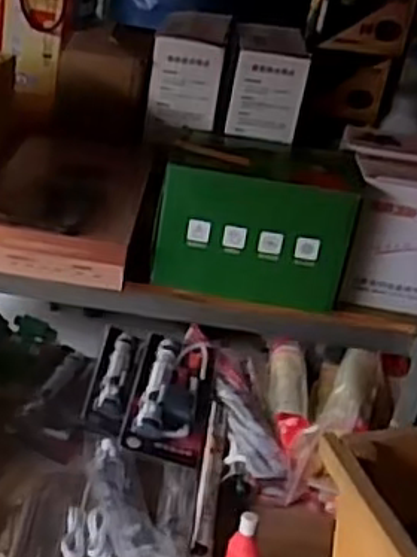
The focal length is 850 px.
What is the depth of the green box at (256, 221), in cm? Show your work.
Edges: (158, 205), (354, 235)
True size ≈ 21.7 cm
Size in pixels = √((354 - 158)² + (235 - 205)²) = 198 px
Distance = focal length · true size / size in pixels = 850 · 21.7 / 198 = 93.2 cm
